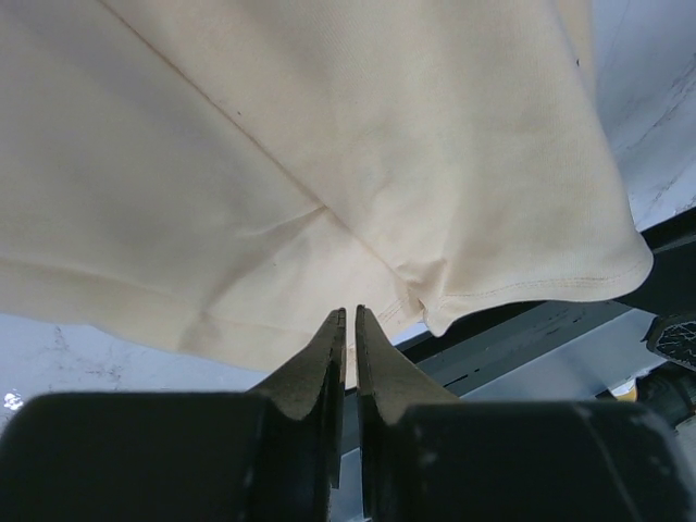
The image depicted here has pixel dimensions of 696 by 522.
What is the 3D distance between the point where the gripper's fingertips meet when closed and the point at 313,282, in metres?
0.033

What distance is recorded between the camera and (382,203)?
155 mm

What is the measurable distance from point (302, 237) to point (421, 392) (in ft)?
0.291

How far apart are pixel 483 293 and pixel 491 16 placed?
0.126 meters

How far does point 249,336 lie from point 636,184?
23.5 centimetres

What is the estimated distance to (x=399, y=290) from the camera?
212 mm

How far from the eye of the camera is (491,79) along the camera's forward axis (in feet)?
0.377

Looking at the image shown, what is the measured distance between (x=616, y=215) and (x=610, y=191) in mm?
11

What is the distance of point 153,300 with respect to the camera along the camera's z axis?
0.156 meters

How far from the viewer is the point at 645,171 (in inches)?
9.54

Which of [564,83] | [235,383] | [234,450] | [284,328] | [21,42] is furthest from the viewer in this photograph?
[235,383]

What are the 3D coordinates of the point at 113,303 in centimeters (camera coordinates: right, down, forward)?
(-8.4, 1.4, 14.8)

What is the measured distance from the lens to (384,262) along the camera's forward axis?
18.7 centimetres

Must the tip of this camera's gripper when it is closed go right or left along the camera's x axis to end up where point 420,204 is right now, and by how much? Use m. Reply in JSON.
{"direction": "right", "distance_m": 0.027}

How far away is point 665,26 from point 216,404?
21.1cm

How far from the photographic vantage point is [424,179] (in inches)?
5.96

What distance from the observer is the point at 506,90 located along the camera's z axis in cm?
11.7

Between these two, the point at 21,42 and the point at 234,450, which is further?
the point at 21,42

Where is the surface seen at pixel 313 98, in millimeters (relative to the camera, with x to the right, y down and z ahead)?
(-11, -45, 115)

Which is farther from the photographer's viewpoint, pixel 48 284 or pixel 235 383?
pixel 235 383

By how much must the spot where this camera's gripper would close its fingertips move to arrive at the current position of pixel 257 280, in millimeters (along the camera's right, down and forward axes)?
(-35, -12, 14)

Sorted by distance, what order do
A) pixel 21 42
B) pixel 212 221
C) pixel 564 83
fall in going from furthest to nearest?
pixel 212 221 > pixel 564 83 > pixel 21 42

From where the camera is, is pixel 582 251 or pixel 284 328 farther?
pixel 284 328

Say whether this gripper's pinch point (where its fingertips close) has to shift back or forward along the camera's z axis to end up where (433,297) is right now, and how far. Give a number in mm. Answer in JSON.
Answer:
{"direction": "forward", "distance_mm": 59}

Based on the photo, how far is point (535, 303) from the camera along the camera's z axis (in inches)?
12.71

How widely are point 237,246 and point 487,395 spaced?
0.361 meters

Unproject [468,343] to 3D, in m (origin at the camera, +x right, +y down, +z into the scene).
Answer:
(0.085, 0.060, 0.317)
